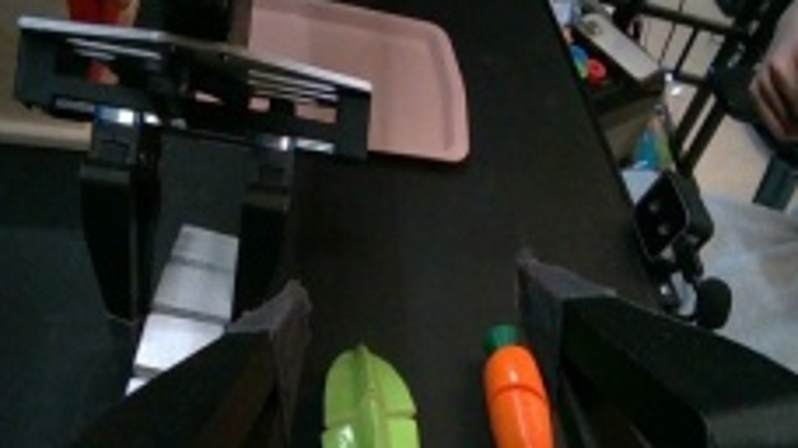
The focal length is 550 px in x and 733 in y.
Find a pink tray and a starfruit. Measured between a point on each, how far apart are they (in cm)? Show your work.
Pink tray: pixel (418, 110), depth ≈ 47.9 cm
Starfruit: pixel (369, 442), depth ≈ 25.8 cm
Gap in the image plane ≈ 15.1 cm
Depth gap = 47.9 - 25.8 = 22.1 cm
Total distance = √(gap in the image plane² + depth gap²) = √(15.1² + 22.1²) = 26.8 cm
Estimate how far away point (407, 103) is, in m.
0.48
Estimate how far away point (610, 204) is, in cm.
47.1
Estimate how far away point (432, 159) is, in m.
0.44
